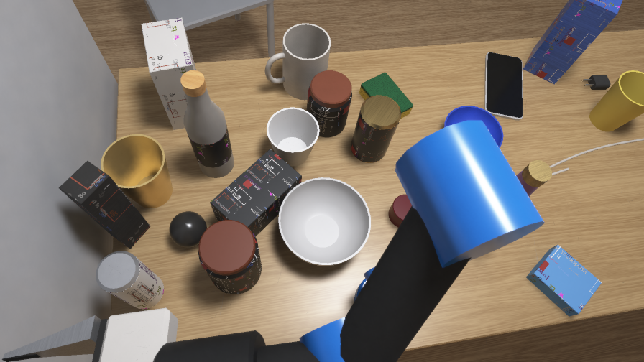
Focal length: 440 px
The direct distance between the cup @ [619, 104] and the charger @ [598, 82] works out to 12.1 centimeters.
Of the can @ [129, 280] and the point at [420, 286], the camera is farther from the can @ [129, 280].
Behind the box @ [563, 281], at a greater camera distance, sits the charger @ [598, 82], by 19.7 centimeters.
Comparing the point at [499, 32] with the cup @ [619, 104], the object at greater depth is the point at [499, 32].
